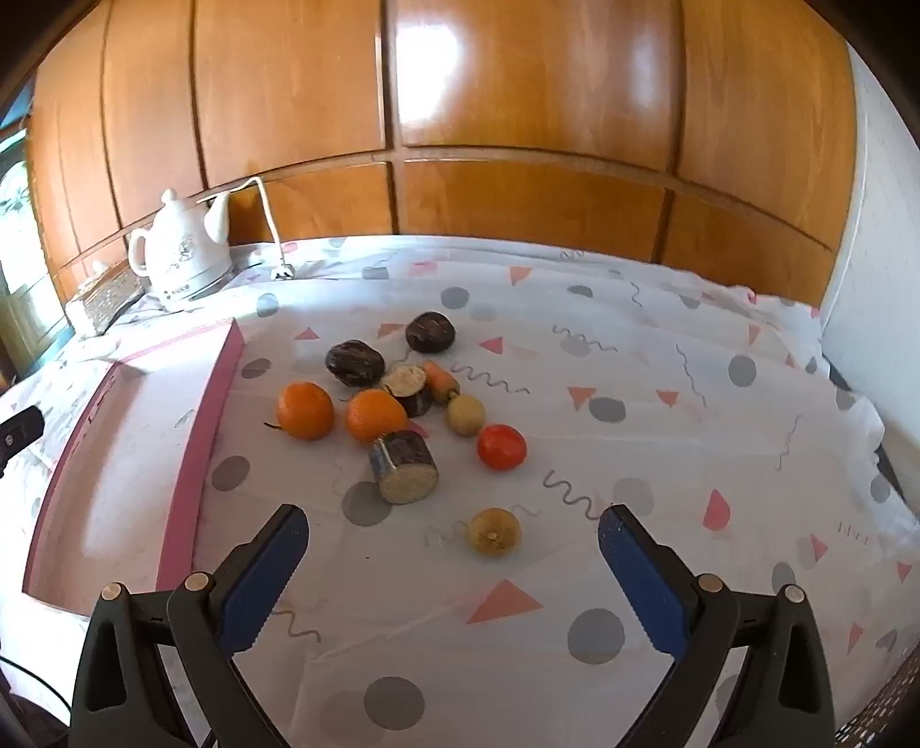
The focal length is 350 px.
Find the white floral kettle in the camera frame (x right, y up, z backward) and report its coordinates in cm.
(-40.4, 22.3, -38.3)

